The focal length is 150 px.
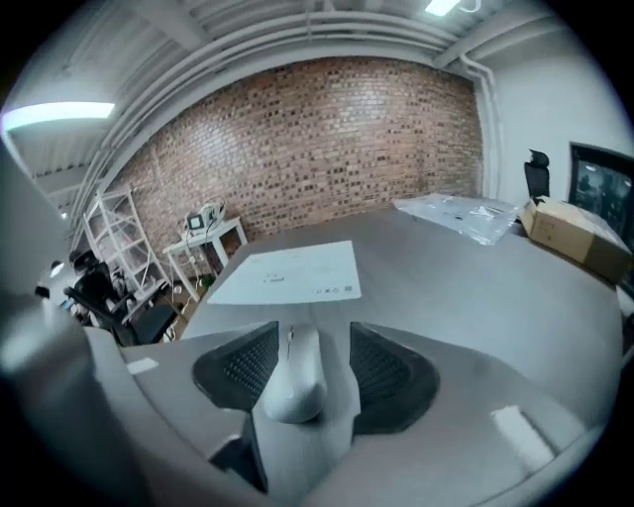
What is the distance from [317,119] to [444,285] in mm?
1868

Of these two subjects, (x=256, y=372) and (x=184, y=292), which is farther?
(x=184, y=292)

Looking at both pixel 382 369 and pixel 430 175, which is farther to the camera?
pixel 430 175

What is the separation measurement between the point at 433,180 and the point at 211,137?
2869mm

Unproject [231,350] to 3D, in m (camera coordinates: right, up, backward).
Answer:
(-0.044, -0.051, -0.063)

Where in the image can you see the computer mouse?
(290, 382)

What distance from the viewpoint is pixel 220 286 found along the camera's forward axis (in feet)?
1.070

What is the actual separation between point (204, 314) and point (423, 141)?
247.0 centimetres

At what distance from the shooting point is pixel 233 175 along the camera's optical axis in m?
1.519

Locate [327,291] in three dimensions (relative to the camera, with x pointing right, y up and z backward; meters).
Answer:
(0.019, -0.067, -0.241)

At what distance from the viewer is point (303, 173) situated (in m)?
1.561

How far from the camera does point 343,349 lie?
15.0 cm

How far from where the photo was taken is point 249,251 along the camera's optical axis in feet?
1.660

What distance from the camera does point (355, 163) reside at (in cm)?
152.8

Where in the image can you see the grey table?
(466, 297)

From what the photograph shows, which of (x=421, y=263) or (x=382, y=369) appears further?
(x=421, y=263)

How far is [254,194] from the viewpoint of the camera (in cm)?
163.2

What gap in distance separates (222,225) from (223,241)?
46.5cm

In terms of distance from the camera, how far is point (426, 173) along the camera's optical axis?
1566mm
